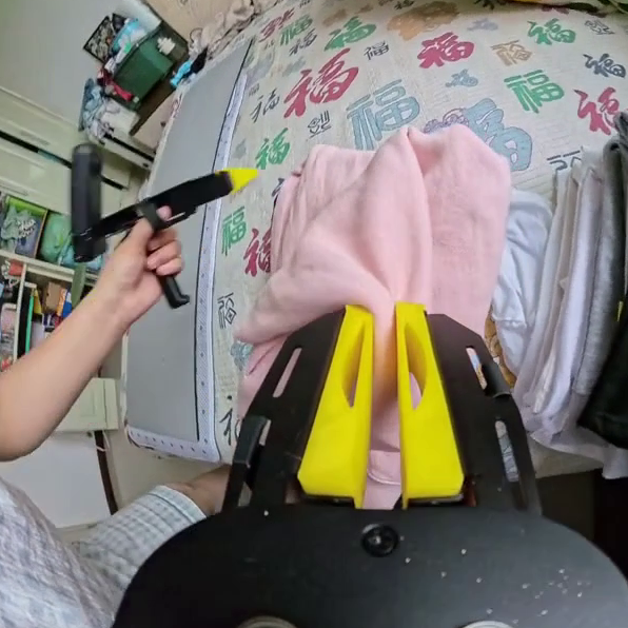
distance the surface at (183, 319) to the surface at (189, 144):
85 cm
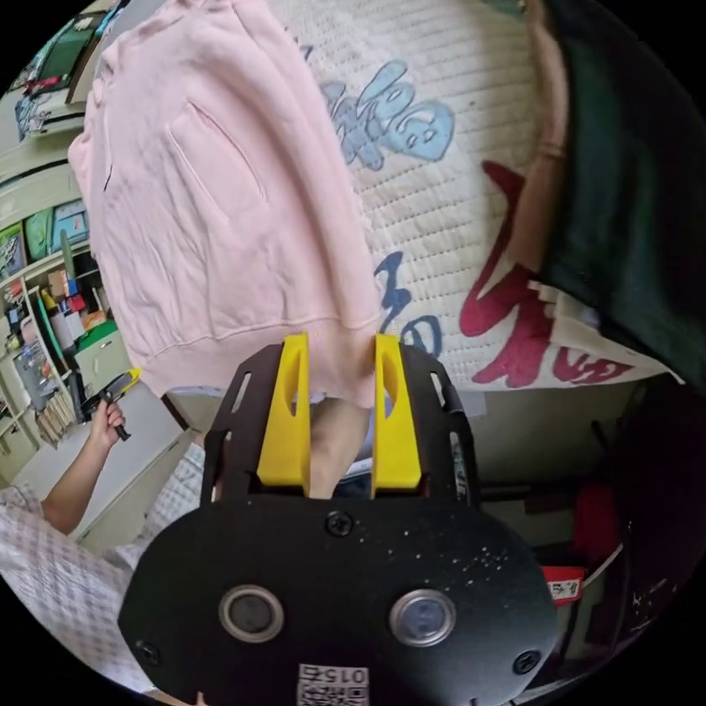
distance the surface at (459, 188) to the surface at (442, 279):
7 cm
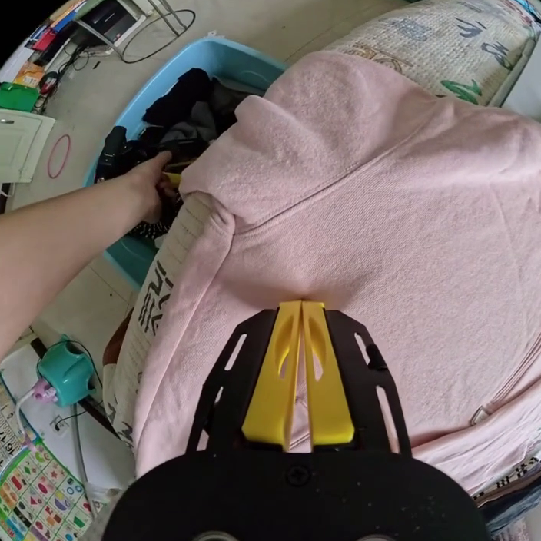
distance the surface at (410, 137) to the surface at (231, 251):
21 cm
